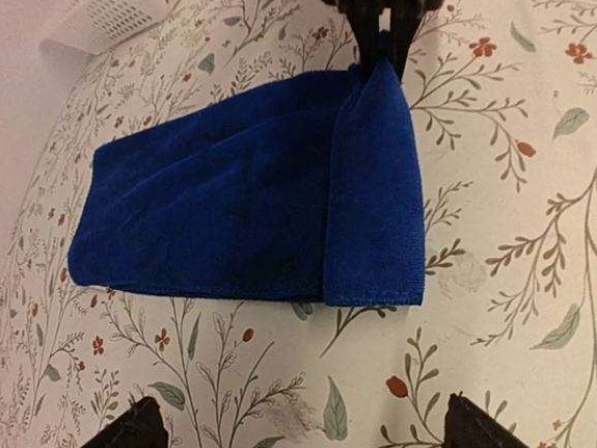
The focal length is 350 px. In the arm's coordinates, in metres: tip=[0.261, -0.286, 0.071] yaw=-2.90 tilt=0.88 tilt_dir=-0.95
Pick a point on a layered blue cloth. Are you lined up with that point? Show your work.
Layered blue cloth: at (279, 193)
Spot straight below the gripper: (365, 398)
Gap right in the image ≈ -0.044 m
Gap up in the image ≈ 0.112 m
Image right, in the arm's axes = (cos(yaw), sin(yaw)) = (cos(-2.90), sin(-2.90)) = (-0.971, -0.239)
Image up, in the arm's axes = (-sin(yaw), cos(yaw)) = (0.239, -0.971)
Move = gap right × image right + gap up × image up = -0.044 × (-0.971, -0.239) + 0.112 × (0.239, -0.971) = (0.069, -0.098) m
Target = tip + move = (0.261, -0.286) + (0.069, -0.098) = (0.330, -0.384) m
Distance to move = √(0.069² + (-0.098)²) = 0.120 m
Lined up (within 0.02 m)? 0.120 ≥ 0.02, so no
